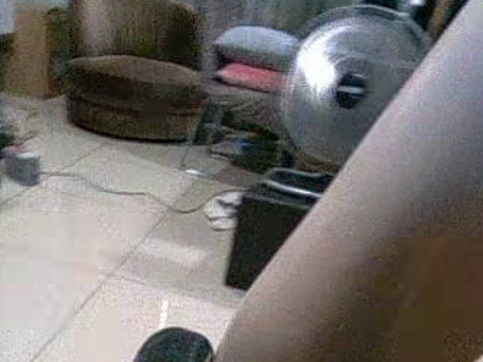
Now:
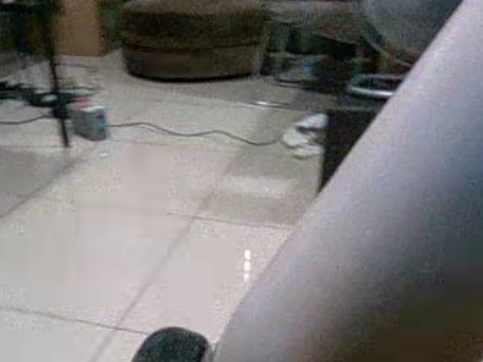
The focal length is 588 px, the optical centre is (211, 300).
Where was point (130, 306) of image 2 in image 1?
[35, 355]
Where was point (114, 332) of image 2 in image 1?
out of view
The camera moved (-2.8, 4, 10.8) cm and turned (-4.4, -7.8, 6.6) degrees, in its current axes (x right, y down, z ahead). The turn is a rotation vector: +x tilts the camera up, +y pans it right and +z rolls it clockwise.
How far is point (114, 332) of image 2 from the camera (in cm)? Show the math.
In image 1: out of view, so can't triangulate
Estimated depth ≈ 112.5 cm
